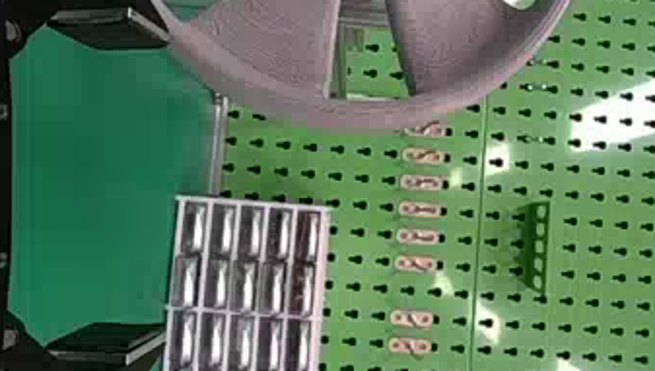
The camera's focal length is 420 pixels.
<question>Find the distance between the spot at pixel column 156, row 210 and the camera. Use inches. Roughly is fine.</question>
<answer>Estimated at 23 in.</answer>
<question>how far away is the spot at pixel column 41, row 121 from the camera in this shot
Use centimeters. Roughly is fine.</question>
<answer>37 cm or so.</answer>
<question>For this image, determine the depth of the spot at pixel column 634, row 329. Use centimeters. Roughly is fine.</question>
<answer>The depth is 74 cm.</answer>
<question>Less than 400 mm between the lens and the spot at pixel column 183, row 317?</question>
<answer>No</answer>
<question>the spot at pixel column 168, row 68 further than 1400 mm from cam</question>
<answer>No</answer>
